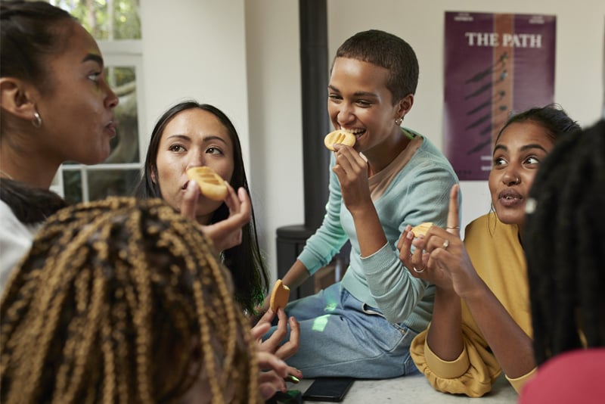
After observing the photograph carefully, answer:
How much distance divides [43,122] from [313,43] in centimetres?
232

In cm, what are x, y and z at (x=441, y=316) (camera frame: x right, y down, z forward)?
(30, 25, 119)

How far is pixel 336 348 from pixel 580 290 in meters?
0.85

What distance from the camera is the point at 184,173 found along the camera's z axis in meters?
1.37

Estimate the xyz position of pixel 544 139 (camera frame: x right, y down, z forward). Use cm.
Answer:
(54, -14, 123)

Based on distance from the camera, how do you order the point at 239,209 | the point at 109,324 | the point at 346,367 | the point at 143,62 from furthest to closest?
1. the point at 143,62
2. the point at 346,367
3. the point at 239,209
4. the point at 109,324

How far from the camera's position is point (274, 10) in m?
3.33

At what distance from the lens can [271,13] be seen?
333cm

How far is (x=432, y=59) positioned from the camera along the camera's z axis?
3.47 m

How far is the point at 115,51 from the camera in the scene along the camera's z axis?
3.27 metres

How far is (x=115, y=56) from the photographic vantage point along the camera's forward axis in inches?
129

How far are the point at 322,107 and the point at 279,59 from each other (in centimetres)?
46

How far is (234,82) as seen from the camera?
3229mm

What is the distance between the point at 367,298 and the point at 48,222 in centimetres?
89

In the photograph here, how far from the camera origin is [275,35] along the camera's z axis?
3.34 m

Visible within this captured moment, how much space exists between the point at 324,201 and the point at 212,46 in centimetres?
111

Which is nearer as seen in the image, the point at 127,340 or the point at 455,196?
the point at 127,340

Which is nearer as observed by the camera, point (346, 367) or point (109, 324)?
point (109, 324)

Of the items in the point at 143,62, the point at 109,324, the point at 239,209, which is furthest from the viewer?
the point at 143,62

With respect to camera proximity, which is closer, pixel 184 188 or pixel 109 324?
pixel 109 324

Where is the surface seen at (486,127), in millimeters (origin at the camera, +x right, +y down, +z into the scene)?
(1190, -481, 3576)

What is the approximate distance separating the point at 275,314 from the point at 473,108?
103 inches

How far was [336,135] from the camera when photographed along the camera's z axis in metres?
1.45
